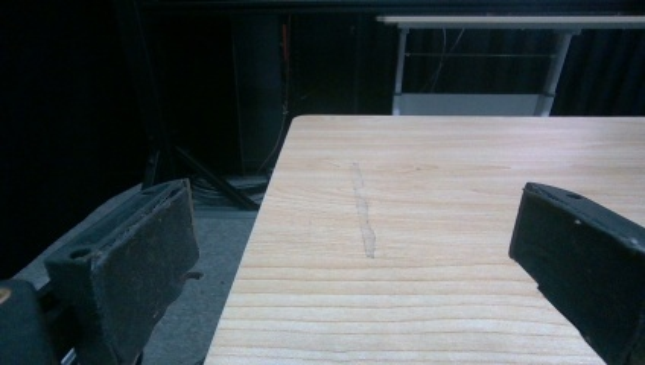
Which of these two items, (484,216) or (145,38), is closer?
(484,216)

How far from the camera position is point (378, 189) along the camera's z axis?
0.942ft

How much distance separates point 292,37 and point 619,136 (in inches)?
50.28

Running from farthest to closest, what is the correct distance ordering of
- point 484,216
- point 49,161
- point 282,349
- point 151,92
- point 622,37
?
point 622,37 > point 151,92 > point 49,161 > point 484,216 > point 282,349

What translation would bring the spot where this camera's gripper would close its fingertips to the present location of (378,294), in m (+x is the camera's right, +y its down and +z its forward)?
(0.021, 0.054, 0.068)

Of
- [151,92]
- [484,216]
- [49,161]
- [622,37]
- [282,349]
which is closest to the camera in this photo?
[282,349]

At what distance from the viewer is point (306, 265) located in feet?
0.665

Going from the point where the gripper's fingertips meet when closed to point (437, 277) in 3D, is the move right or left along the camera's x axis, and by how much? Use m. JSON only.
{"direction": "right", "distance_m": 0.057}

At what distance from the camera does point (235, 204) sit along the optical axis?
1.384 m

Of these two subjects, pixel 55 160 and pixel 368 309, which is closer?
pixel 368 309

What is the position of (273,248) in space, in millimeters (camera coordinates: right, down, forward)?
(-33, 43, 218)

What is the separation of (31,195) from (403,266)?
1.047 meters

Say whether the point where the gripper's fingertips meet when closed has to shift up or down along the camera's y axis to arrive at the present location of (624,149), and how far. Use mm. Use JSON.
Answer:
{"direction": "up", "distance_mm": 44}

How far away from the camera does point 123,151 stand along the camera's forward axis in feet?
3.876

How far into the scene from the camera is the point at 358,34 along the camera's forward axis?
57.23 inches

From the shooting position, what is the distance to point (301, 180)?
0.995 feet

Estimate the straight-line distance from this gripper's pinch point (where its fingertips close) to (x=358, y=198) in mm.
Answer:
161

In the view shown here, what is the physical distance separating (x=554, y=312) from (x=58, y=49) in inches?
46.83

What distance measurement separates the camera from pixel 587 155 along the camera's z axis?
0.348 m

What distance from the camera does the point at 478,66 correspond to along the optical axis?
1.588 meters

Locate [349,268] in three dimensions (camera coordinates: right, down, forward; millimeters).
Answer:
(16, 52, 201)

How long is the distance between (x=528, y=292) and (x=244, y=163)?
1.443 metres

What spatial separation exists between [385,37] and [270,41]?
1.734 ft

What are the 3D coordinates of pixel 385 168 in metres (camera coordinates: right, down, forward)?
(0.062, -0.015, 0.324)

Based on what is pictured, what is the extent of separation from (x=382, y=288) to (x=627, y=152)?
35.3cm

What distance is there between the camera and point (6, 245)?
0.809 meters

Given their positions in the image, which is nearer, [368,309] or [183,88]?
[368,309]
